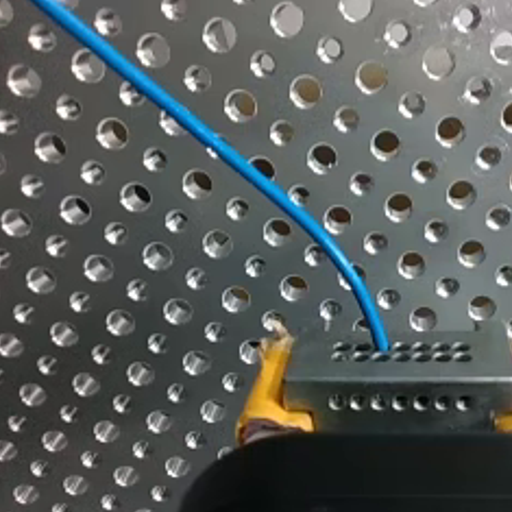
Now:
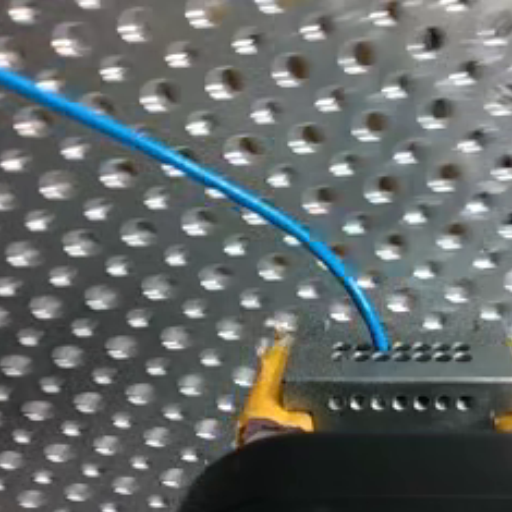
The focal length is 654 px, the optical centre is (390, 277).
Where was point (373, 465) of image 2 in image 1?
on the gripper
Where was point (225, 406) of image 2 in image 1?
hidden
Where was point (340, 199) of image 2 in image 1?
out of view
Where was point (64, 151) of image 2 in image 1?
[308, 257]
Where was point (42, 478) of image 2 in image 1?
out of view
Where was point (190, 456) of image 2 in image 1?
out of view
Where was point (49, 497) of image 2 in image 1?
out of view
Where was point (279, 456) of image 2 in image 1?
on the gripper
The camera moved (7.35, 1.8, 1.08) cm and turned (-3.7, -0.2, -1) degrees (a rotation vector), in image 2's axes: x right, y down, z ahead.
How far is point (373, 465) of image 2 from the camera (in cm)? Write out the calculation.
In image 1: it moves with the camera, so can't triangulate
Depth: about 8.7 cm
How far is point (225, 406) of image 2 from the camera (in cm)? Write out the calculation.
In image 1: hidden, so can't triangulate
Depth: about 24.2 cm
